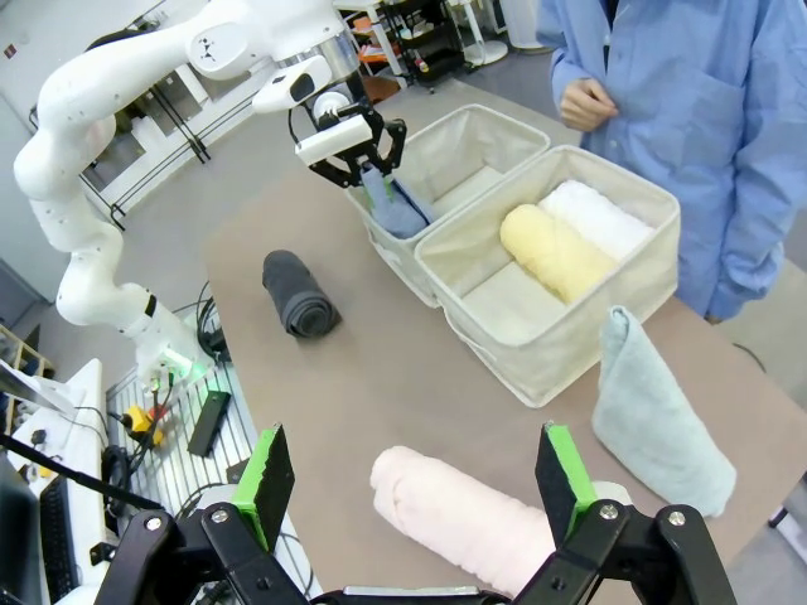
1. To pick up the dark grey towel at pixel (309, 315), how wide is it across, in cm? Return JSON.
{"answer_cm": 8.0}
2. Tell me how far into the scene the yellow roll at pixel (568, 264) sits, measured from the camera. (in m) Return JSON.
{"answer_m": 0.552}
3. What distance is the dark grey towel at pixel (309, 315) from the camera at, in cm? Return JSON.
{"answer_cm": 69.5}
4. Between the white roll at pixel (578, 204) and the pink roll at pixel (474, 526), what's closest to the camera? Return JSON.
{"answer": "pink roll"}
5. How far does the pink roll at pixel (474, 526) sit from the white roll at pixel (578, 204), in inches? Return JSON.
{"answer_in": 17.2}
